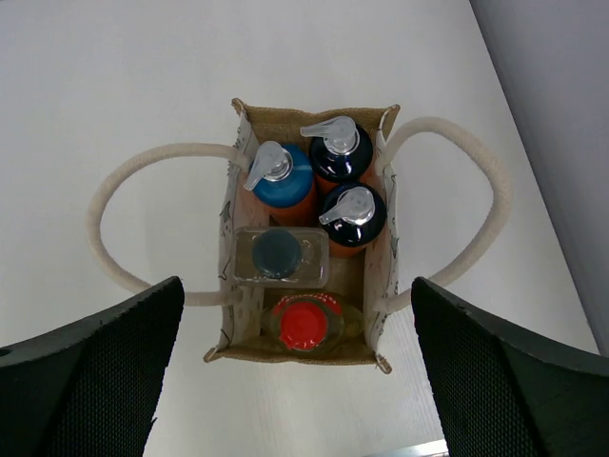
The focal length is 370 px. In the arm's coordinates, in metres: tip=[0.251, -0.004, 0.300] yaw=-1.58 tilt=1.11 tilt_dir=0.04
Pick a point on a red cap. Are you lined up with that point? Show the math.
Red cap: pixel (307, 324)
Where the gripper would land if lowered straight down: (310, 298)
Error right in the image ≈ -0.001 m
Error up in the image ≈ -0.016 m
Image right, in the arm's axes = (cos(yaw), sin(yaw)) = (cos(-1.58), sin(-1.58)) = (-0.009, -1.000)
Image up, in the arm's axes = (-sin(yaw), cos(yaw)) = (1.000, -0.009)
Move = error right × image right + error up × image up = -0.001 × (-0.009, -1.000) + (-0.016) × (1.000, -0.009) = (-0.016, 0.001) m
New position = tip + move = (0.251, -0.004) + (-0.016, 0.001) = (0.235, -0.003) m
Distance to move = √((-0.016)² + 0.001²) = 0.016 m
Lined up (within 0.02 m)? 0.016 < 0.02, so yes
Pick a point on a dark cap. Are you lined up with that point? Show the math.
Dark cap: pixel (279, 255)
Where the gripper would land if lowered straight down: (310, 298)
Error right in the image ≈ -0.022 m
Error up in the image ≈ 0.031 m
Image right, in the arm's axes = (cos(yaw), sin(yaw)) = (cos(-1.58), sin(-1.58)) = (-0.009, -1.000)
Image up, in the arm's axes = (-sin(yaw), cos(yaw)) = (1.000, -0.009)
Move = error right × image right + error up × image up = -0.022 × (-0.009, -1.000) + 0.031 × (1.000, -0.009) = (0.031, 0.022) m
New position = tip + move = (0.251, -0.004) + (0.031, 0.022) = (0.282, 0.018) m
Distance to move = √(0.031² + 0.022²) = 0.038 m
Lined up (within 0.02 m)? 0.038 ≥ 0.02, so no
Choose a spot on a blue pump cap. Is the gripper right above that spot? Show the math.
Blue pump cap: pixel (283, 187)
Where the gripper would land if lowered straight down: (310, 298)
Error right in the image ≈ -0.026 m
Error up in the image ≈ 0.093 m
Image right, in the arm's axes = (cos(yaw), sin(yaw)) = (cos(-1.58), sin(-1.58)) = (-0.009, -1.000)
Image up, in the arm's axes = (-sin(yaw), cos(yaw)) = (1.000, -0.009)
Move = error right × image right + error up × image up = -0.026 × (-0.009, -1.000) + 0.093 × (1.000, -0.009) = (0.093, 0.025) m
New position = tip + move = (0.251, -0.004) + (0.093, 0.025) = (0.344, 0.021) m
Distance to move = √(0.093² + 0.025²) = 0.096 m
Lined up (within 0.02 m)? 0.096 ≥ 0.02, so no
